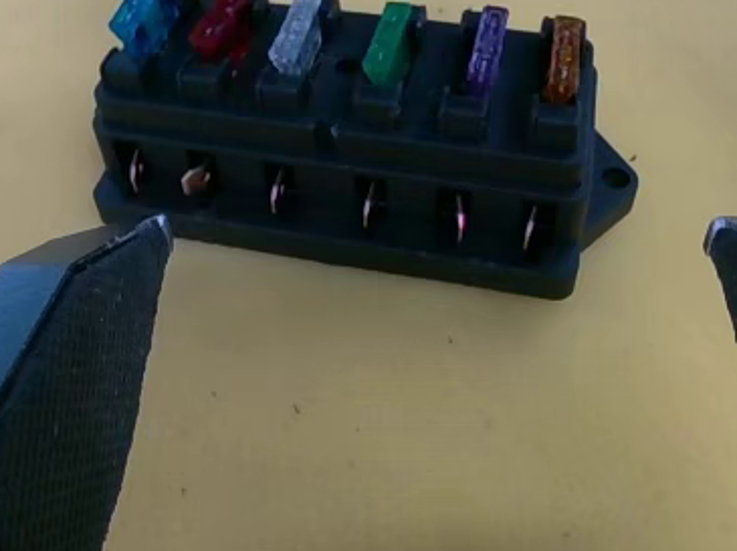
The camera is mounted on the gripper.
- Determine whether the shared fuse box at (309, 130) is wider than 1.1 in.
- Yes
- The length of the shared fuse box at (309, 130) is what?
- Looks like 4.2 in.
